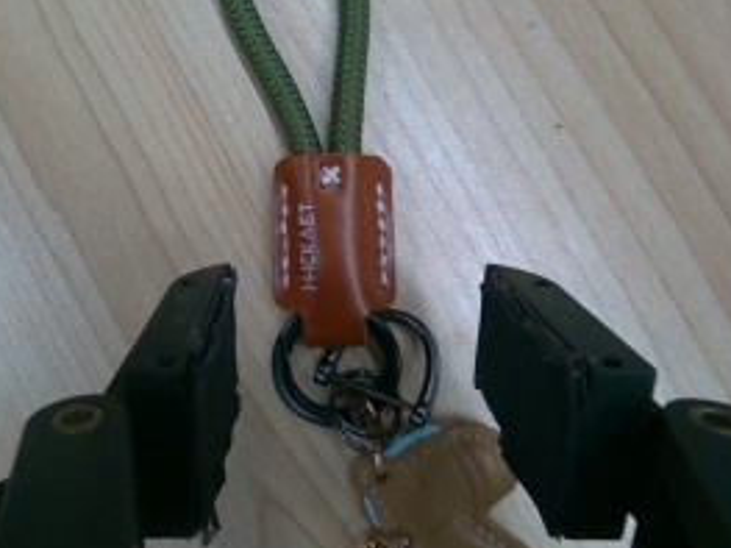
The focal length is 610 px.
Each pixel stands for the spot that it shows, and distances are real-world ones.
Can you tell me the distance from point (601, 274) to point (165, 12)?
0.116 metres

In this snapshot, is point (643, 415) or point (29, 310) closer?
point (643, 415)

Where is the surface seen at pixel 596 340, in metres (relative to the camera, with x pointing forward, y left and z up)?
(0.077, -0.028, -0.008)

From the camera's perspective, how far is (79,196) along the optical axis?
0.433 feet

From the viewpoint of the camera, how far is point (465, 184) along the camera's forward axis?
139 mm

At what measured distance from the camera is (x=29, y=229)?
5.15 inches

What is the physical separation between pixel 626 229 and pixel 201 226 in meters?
0.096

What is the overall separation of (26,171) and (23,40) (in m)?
0.031

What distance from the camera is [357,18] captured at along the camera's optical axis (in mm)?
133

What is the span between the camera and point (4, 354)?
12.9 cm

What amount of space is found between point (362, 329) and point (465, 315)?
0.027m

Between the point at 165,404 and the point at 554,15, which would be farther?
the point at 554,15

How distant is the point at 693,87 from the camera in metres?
0.144

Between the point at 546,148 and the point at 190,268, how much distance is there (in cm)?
8.5

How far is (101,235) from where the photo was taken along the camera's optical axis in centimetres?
13.2

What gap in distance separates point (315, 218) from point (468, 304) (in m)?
0.040

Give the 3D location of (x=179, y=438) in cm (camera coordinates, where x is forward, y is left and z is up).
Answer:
(7.0, 2.2, -2.0)

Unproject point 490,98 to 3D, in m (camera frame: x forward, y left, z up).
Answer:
(0.140, -0.028, 0.040)

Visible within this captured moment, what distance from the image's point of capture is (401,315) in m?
0.133

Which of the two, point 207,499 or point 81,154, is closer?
point 207,499

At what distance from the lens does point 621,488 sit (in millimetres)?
75
